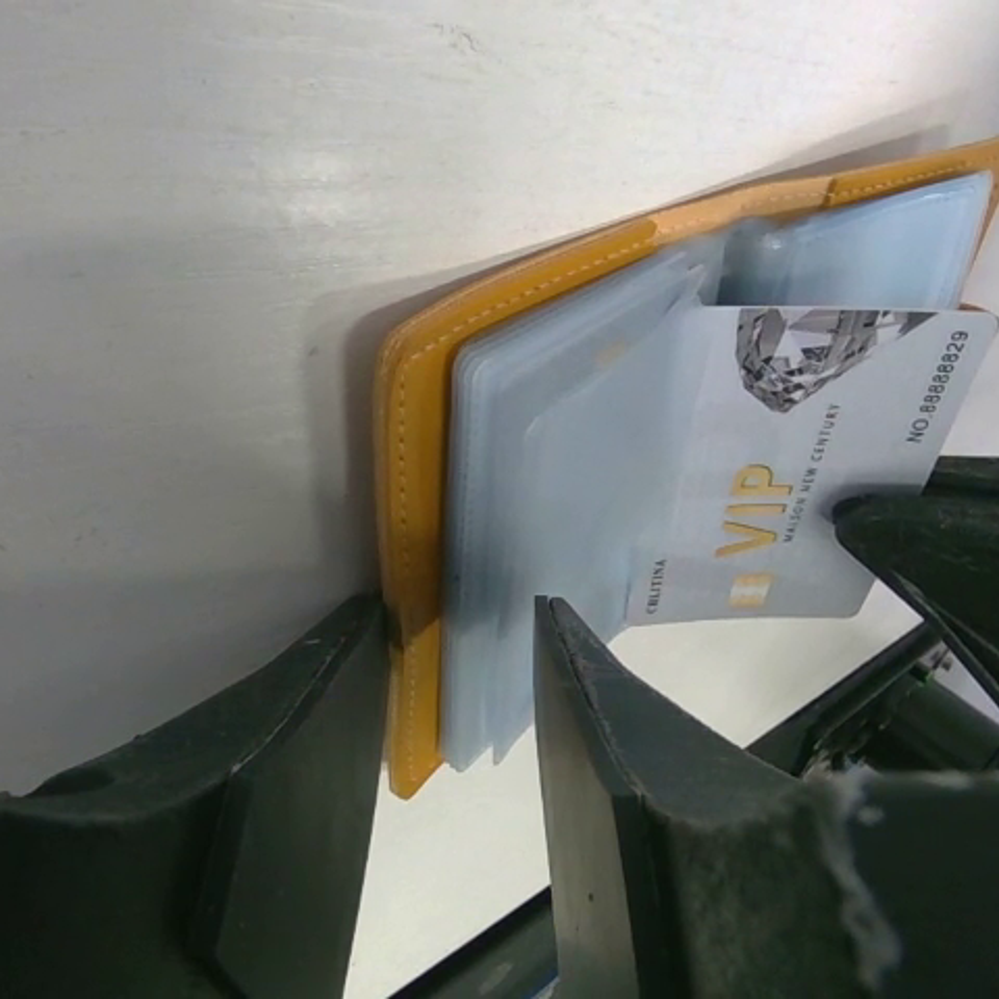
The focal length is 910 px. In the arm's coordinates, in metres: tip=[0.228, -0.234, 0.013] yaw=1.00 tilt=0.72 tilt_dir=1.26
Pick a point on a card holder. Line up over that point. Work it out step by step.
Card holder: at (562, 269)
Going straight down, the gripper lands at: (458, 610)
Gap right in the picture: about 0.025 m
Gap up in the picture: about 0.050 m
Picture right, in the arm's axes = (cos(yaw), sin(yaw)) = (cos(1.00), sin(1.00)) = (0.540, 0.841)
Picture up, in the arm's axes = (-sin(yaw), cos(yaw)) = (-0.841, 0.540)
Move = gap right * picture right + gap up * picture up = 0.025 * (0.540, 0.841) + 0.050 * (-0.841, 0.540) = (-0.029, 0.048) m
Target = tip + move = (0.228, -0.234) + (-0.029, 0.048) = (0.199, -0.186) m
Distance to move = sqrt((-0.029)^2 + 0.048^2) = 0.056 m
Lined up to begin with (within 0.02 m)? 0.056 >= 0.02, so no
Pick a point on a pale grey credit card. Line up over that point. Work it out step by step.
Pale grey credit card: at (833, 386)
Going straight down, the gripper lands at: (458, 610)
Gap right in the picture: about 0.074 m
Gap up in the picture: about 0.020 m
Picture right, in the arm's axes = (cos(yaw), sin(yaw)) = (cos(1.00), sin(1.00)) = (0.540, 0.841)
Picture up, in the arm's axes = (-sin(yaw), cos(yaw)) = (-0.841, 0.540)
Move = gap right * picture right + gap up * picture up = 0.074 * (0.540, 0.841) + 0.020 * (-0.841, 0.540) = (0.023, 0.073) m
Target = tip + move = (0.228, -0.234) + (0.023, 0.073) = (0.251, -0.161) m
Distance to move = sqrt(0.023^2 + 0.073^2) = 0.077 m
Lined up to begin with (within 0.02 m)? 0.077 >= 0.02, so no
